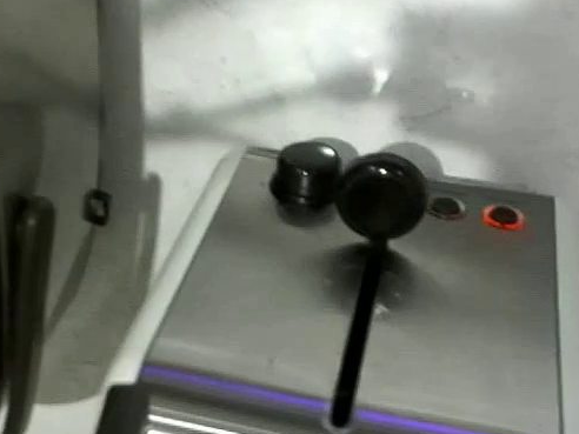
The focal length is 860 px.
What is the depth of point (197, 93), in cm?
39.0
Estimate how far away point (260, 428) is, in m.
0.258
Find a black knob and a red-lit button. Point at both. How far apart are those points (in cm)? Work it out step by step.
Black knob: at (380, 187), depth ≈ 29.4 cm
Red-lit button: at (500, 217), depth ≈ 31.8 cm
Difference in the image plane ≈ 4.9 cm
Depth difference = 31.8 - 29.4 = 2.4 cm
Total distance = √(difference in the image plane² + depth difference²) = √(4.9² + 2.4²) = 5.5 cm
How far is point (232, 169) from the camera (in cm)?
37.2
